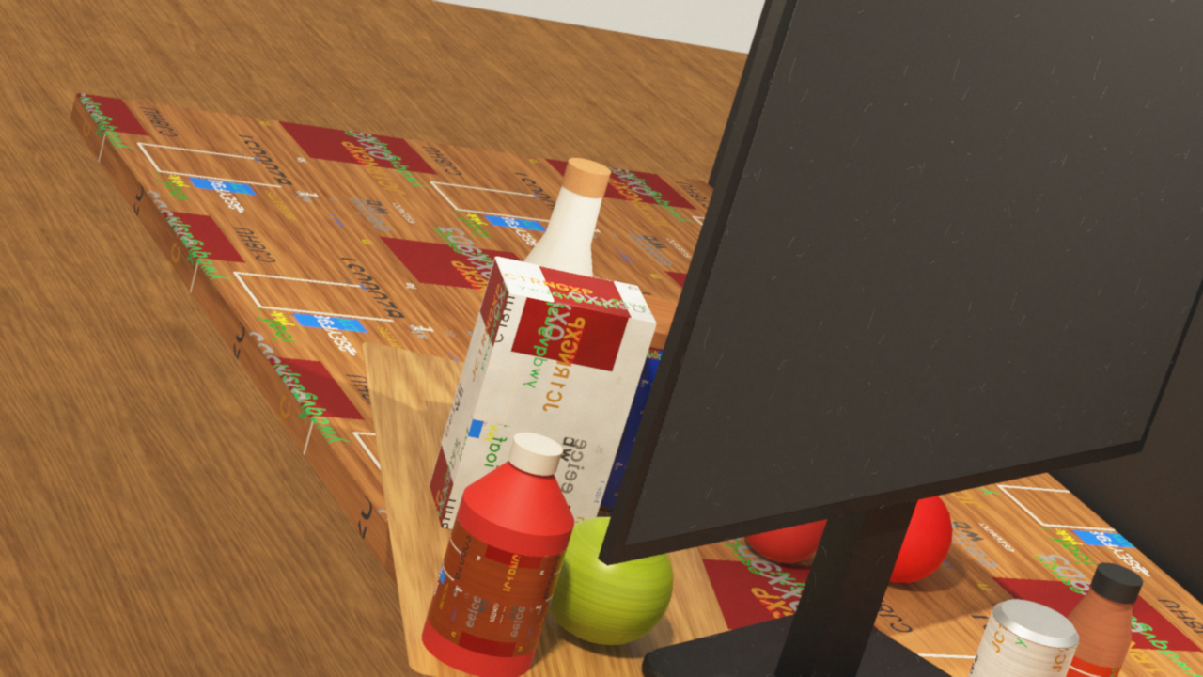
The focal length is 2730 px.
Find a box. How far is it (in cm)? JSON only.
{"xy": [545, 380], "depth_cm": 178.1}
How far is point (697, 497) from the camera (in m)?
1.497
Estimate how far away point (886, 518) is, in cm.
168.7
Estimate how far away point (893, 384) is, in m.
1.600
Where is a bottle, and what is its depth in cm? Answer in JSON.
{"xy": [1104, 621], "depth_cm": 169.5}
